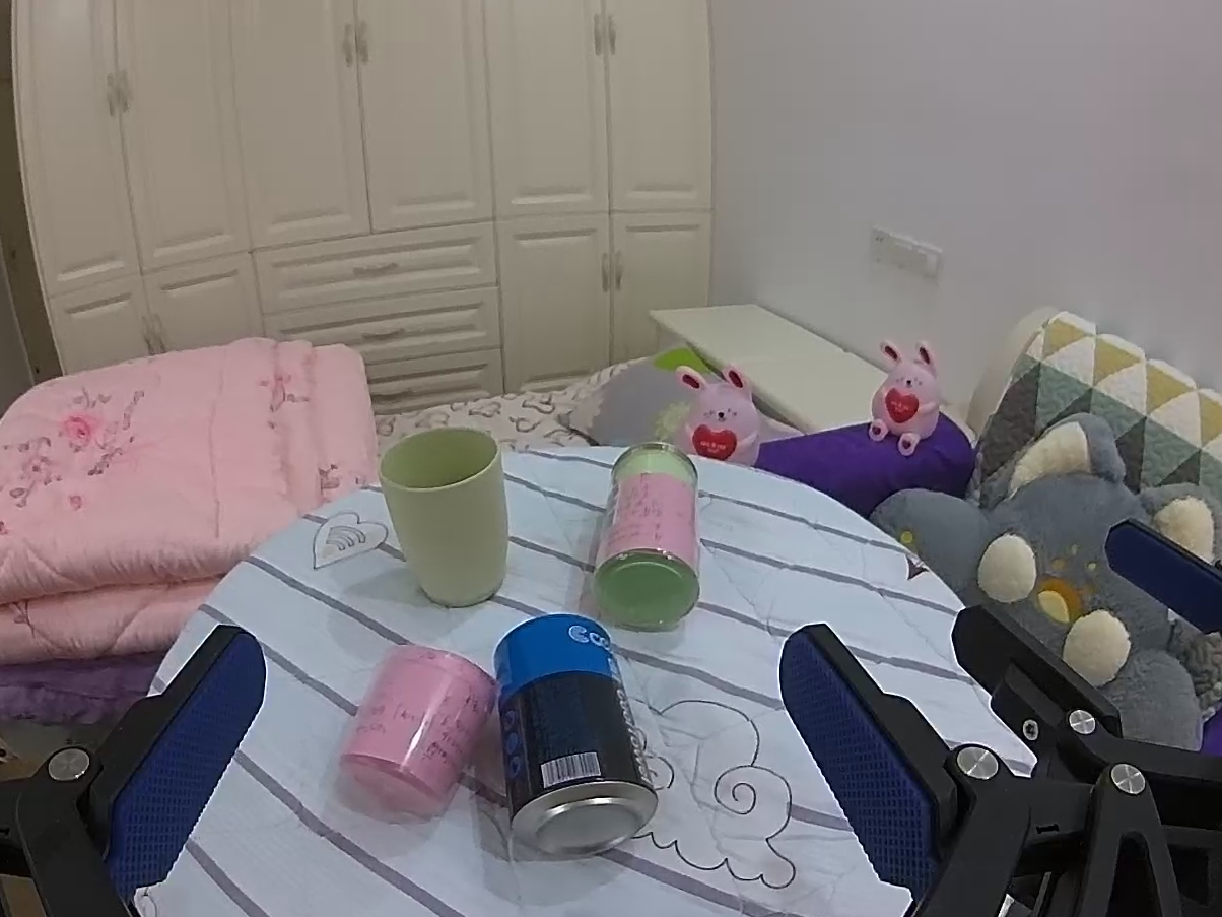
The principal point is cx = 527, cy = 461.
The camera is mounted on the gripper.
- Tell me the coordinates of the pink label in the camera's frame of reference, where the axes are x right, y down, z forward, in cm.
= (7.7, 5.2, 36.1)
